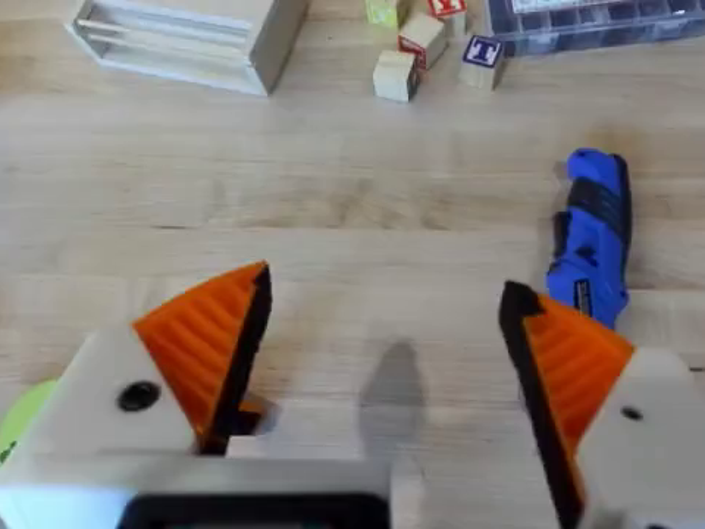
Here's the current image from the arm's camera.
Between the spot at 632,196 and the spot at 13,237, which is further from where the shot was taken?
The spot at 13,237
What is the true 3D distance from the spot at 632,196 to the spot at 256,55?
12.9in
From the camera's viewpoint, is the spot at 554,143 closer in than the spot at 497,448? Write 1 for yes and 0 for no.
0
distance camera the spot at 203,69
19.8in
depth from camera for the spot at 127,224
18.7in
